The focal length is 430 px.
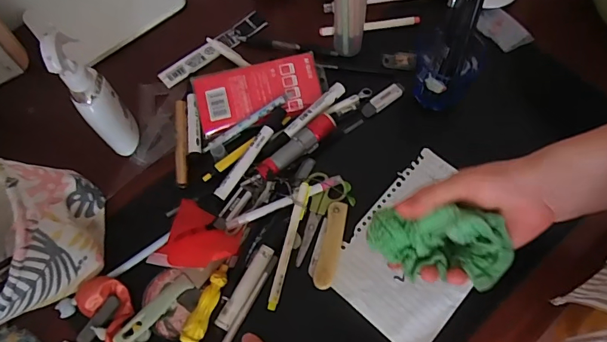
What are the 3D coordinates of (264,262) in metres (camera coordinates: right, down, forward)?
(-0.043, 0.101, 0.480)

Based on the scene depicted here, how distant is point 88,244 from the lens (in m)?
0.459

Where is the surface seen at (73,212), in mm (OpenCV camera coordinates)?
(-243, 44, 457)

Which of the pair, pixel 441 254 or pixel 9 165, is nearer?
pixel 441 254

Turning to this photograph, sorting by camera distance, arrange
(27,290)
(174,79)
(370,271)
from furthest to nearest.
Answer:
(174,79) → (370,271) → (27,290)

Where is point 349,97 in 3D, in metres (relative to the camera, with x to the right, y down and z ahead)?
(0.061, -0.097, 0.575)

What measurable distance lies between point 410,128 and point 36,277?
47.7cm

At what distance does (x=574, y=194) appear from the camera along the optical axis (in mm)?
334

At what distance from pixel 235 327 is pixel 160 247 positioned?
13.2 cm

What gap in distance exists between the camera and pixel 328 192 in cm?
52.0

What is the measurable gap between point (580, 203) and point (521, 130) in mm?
274

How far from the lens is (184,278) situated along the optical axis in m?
0.482

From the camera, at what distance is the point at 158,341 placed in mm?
459

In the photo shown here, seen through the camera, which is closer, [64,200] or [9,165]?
[9,165]

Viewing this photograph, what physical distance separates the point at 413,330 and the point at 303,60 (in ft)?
1.171

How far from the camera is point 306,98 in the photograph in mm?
573

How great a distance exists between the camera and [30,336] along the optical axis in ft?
1.509

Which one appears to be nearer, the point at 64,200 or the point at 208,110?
the point at 64,200

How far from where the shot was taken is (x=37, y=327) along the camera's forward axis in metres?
0.464

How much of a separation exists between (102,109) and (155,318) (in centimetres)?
24.0

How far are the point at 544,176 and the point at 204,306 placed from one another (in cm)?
34.5

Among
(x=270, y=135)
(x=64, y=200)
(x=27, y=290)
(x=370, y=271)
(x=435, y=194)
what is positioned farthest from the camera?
(x=270, y=135)

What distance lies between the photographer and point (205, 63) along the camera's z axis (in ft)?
2.002
